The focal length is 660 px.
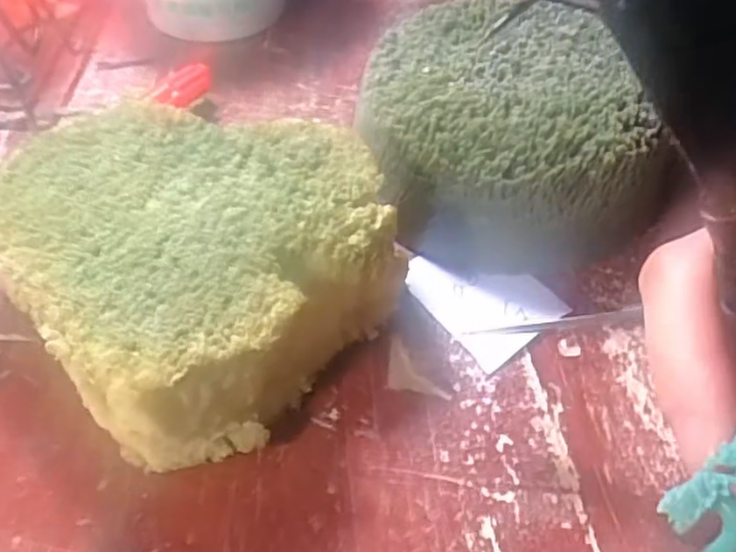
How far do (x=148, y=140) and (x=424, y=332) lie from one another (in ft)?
0.33

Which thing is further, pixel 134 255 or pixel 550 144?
pixel 550 144

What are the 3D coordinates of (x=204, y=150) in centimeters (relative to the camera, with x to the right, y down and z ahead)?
(-4.7, -3.6, 19.1)

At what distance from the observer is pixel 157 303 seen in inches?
6.14

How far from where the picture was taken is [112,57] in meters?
0.29

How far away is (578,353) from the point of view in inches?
7.86

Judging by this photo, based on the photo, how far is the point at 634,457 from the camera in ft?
0.58

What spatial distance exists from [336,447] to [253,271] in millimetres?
53

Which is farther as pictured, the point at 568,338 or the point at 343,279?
the point at 568,338

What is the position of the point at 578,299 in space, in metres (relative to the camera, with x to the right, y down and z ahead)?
(0.068, 0.008, 0.212)

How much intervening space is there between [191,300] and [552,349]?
0.355 ft

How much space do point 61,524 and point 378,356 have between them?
9.3 centimetres

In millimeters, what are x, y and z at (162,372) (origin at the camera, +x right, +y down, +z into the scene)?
(-45, 21, 145)

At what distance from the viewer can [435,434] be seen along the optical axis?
0.18m

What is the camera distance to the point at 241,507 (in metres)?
0.17

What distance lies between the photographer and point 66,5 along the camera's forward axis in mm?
321

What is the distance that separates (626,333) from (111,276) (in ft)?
0.49

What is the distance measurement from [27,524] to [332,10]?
0.26m

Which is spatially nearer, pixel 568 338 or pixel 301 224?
pixel 301 224

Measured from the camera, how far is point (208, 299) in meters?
0.16

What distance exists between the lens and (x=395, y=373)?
19.4 cm
